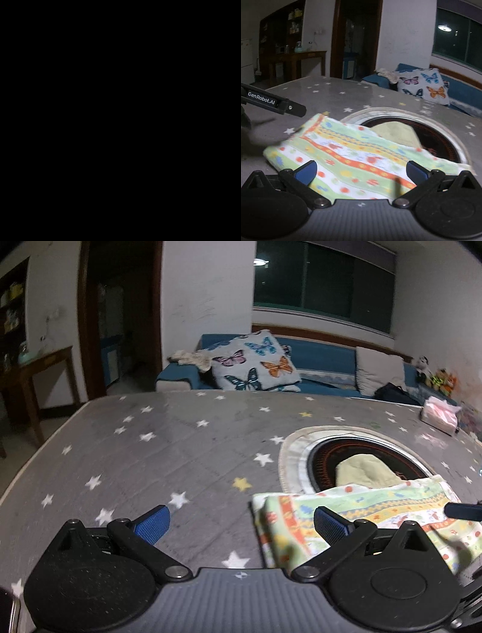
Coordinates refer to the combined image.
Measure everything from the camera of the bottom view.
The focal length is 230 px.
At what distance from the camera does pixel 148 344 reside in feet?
10.655

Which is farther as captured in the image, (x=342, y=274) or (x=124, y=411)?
(x=342, y=274)

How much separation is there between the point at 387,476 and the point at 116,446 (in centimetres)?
41.2

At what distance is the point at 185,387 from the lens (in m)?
1.138

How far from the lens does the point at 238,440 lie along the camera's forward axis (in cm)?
35.3

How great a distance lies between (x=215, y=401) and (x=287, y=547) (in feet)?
1.242

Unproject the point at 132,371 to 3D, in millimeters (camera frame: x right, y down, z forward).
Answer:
(-1820, -1357, 3242)

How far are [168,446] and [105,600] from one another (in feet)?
0.990

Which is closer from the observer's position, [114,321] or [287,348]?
[287,348]

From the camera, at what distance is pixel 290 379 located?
1522 mm

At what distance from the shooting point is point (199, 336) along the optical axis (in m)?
1.744

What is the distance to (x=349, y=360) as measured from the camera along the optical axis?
178.0cm

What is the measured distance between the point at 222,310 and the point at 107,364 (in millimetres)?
1874

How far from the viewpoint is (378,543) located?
3.11 inches

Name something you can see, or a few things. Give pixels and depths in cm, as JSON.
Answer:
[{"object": "starred worktop", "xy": [156, 458], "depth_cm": 30.4}]

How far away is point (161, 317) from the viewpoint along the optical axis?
1600 millimetres

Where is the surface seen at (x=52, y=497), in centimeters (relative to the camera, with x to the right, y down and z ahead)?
(-25.7, 6.1, 21.7)

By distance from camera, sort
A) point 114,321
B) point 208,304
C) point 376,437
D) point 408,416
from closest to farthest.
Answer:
point 376,437, point 408,416, point 208,304, point 114,321
